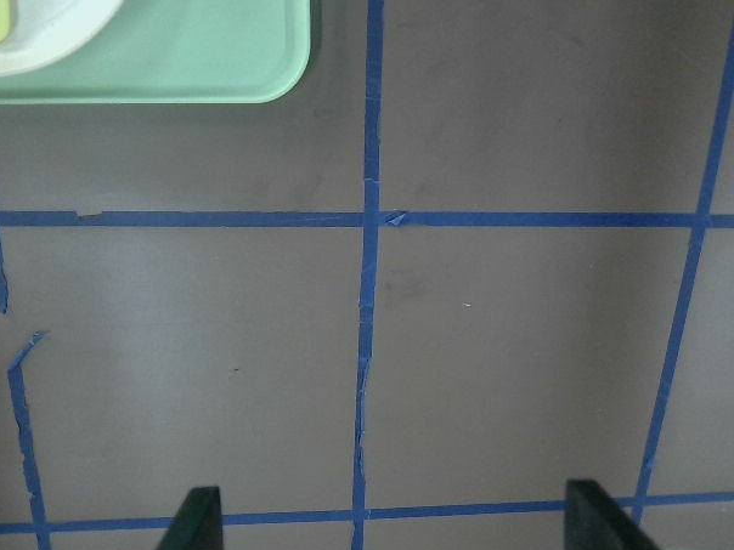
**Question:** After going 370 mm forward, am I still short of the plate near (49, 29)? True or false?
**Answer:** false

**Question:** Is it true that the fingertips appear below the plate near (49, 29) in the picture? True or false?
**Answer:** true

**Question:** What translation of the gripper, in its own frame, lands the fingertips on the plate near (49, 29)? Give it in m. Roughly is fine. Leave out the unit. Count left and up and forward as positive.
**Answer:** 0.18, 0.19, 0.18

